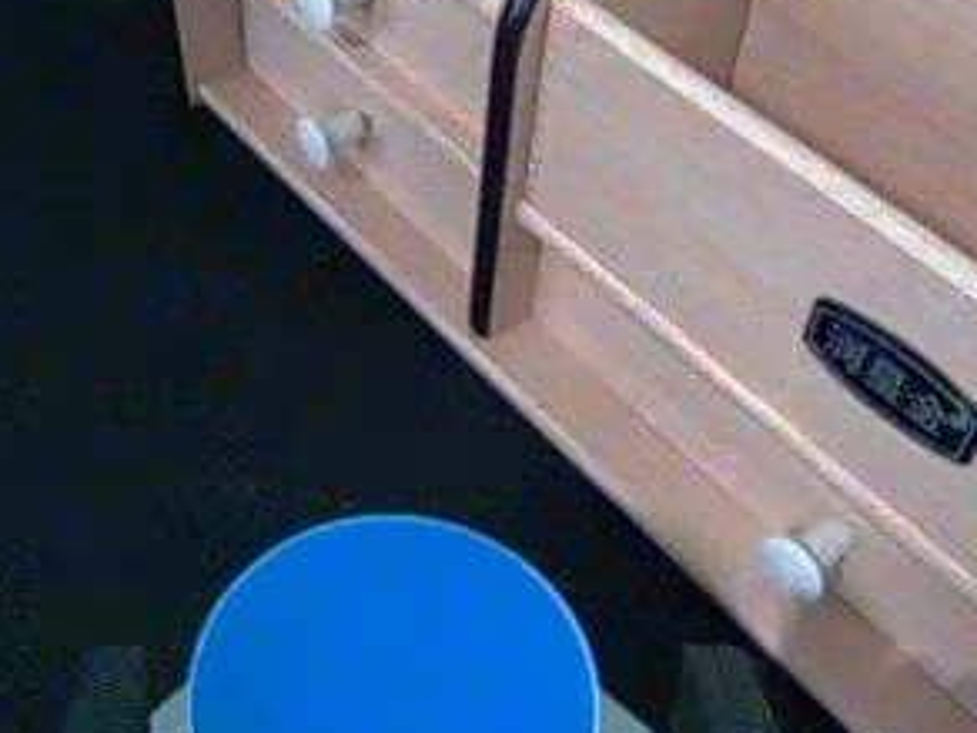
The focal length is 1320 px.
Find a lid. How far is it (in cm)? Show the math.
Location: (396, 681)
Endpoints: (189, 709), (597, 709)
Apparent size = 597 - 189 = 408 px
Real size ≈ 5.2 cm
Distance from the camera = focal length · real size / apparent size = 1320 · 5.2 / 408 = 16.8 cm
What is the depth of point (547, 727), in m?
0.166
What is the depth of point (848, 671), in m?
0.223
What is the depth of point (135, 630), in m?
0.239
